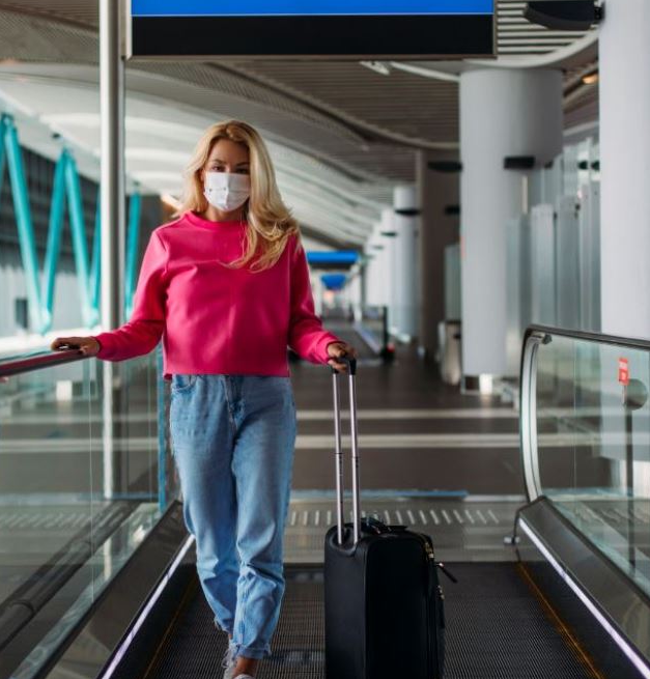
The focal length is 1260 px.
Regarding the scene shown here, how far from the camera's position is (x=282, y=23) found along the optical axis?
23.0ft

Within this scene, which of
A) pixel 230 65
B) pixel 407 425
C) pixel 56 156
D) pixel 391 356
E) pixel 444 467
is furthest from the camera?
pixel 56 156

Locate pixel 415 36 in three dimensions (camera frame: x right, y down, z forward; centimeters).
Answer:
(50, -169, 703)

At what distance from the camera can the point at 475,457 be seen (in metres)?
9.83

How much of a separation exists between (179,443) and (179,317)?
0.37 metres

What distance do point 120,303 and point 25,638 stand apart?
145 inches

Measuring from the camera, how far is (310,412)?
14.3 metres

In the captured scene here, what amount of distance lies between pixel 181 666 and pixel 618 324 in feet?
14.1

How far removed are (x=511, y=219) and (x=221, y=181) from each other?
38.9 ft

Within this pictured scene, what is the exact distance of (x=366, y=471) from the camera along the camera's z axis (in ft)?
29.8

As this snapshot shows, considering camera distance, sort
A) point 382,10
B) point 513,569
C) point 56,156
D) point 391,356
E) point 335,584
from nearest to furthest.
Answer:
1. point 335,584
2. point 513,569
3. point 382,10
4. point 391,356
5. point 56,156

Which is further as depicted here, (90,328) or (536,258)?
(90,328)

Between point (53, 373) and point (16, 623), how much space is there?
827mm

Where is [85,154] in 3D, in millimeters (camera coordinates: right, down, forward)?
(-7438, -5732, 39130)

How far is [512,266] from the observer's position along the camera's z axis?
1488 centimetres

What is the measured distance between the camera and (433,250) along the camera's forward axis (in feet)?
78.8

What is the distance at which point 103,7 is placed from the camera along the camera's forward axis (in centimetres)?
664

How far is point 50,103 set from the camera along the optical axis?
2974cm

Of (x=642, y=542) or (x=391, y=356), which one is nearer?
(x=642, y=542)

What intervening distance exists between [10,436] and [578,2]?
5.52 meters

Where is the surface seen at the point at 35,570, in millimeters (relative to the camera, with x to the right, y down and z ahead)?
(-787, 629, 3429)

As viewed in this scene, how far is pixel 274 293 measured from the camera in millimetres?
3731

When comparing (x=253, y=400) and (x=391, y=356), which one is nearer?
(x=253, y=400)
